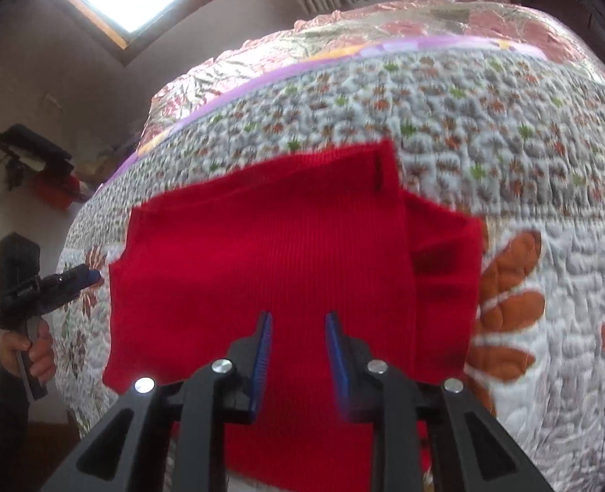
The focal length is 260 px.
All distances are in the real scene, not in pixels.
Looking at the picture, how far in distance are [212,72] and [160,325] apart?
1.149 meters

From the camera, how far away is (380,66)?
175 mm

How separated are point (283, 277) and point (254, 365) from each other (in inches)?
4.19

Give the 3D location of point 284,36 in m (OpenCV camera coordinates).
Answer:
(-0.073, -0.894, 0.815)

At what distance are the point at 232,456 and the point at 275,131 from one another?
11.72 inches

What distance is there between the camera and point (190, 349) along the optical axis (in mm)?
211

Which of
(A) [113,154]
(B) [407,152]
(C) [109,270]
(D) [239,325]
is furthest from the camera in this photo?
(A) [113,154]

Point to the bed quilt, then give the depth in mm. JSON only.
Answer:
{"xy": [484, 121], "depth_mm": 139}

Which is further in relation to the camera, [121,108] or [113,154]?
[113,154]

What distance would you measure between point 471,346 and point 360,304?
8.5 centimetres

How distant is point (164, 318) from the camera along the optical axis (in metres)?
0.238

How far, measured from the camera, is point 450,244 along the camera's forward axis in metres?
0.136

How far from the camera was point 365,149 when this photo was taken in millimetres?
173

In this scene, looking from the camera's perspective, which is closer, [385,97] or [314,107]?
[385,97]

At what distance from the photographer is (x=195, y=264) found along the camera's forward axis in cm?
23.4

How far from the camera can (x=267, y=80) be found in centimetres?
24.2

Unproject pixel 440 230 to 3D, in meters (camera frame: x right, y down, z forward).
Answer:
(0.090, -0.011, 0.150)

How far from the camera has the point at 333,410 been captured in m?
0.146
